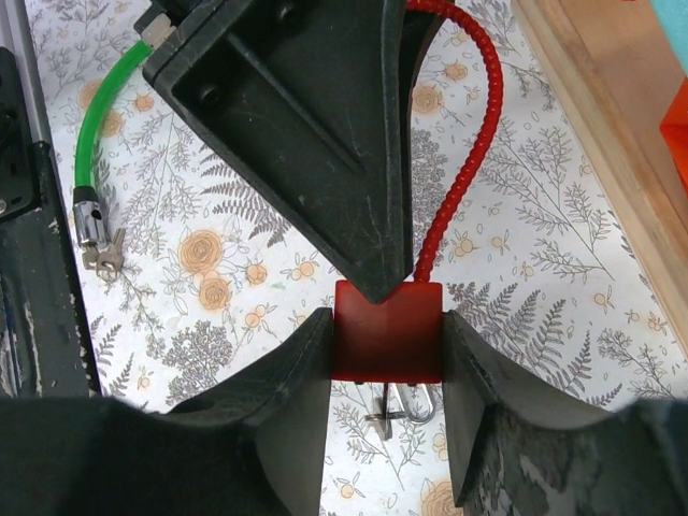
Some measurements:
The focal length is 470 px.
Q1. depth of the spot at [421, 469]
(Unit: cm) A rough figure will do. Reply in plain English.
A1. The z-distance from the camera to the spot at [421, 469] is 33 cm.

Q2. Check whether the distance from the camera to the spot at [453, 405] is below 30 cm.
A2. yep

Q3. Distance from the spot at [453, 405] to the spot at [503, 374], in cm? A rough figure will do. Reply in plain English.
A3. Measured point to point, the spot at [503, 374] and the spot at [453, 405] are 3 cm apart.

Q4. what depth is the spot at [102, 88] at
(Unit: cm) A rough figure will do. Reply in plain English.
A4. Measured from the camera, the spot at [102, 88] is 48 cm away.

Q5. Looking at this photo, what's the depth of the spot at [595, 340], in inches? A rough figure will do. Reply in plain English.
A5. The depth of the spot at [595, 340] is 13 in.

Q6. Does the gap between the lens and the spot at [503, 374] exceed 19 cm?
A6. nope

